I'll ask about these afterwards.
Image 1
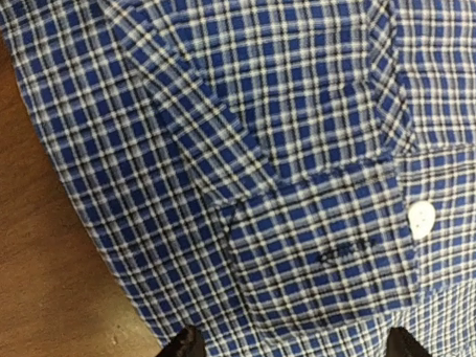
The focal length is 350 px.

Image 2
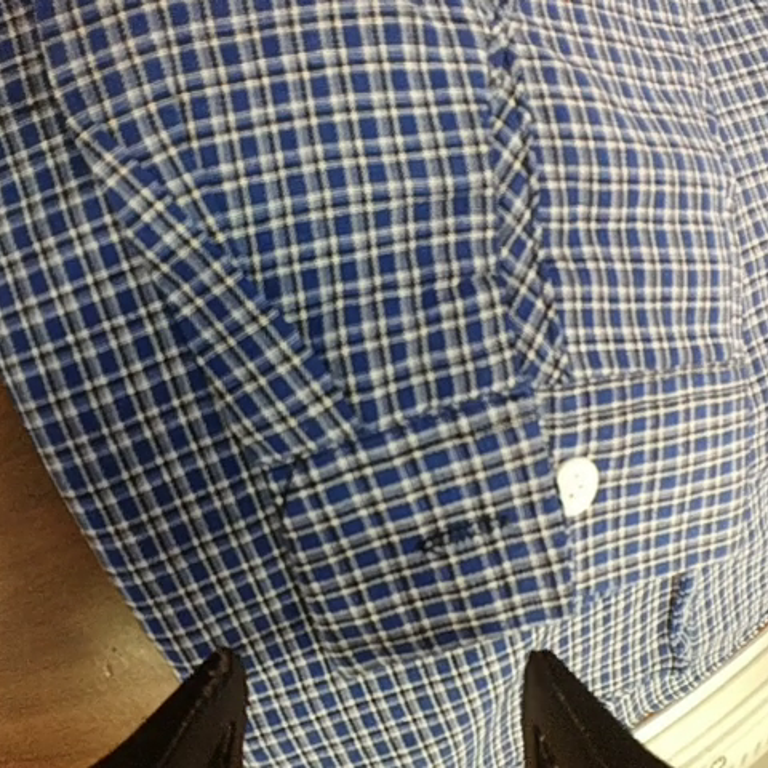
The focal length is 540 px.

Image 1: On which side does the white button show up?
Right
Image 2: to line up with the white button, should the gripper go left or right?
Right
